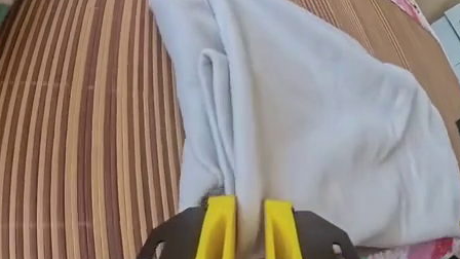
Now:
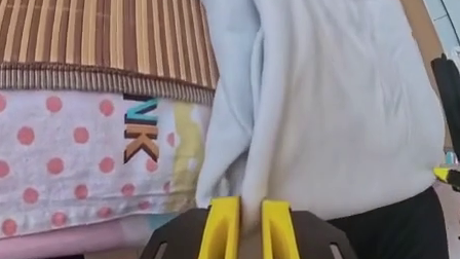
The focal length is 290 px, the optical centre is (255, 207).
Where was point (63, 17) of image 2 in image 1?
[46, 238]
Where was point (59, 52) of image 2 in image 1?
out of view
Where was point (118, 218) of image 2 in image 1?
out of view
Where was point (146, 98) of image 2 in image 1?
out of view
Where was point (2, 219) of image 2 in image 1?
out of view
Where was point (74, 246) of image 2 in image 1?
out of view
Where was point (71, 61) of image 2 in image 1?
out of view
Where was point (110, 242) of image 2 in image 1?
out of view
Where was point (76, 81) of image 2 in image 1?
out of view
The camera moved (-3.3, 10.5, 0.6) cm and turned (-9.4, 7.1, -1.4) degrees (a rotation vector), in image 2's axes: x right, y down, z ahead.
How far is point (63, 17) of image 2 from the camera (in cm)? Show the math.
Match in image 1: (46, 238)
Lens distortion: too large to triangulate
Estimated depth: about 13.0 cm
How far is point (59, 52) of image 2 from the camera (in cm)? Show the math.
Match in image 1: out of view, so can't triangulate
Estimated depth: about 12.9 cm
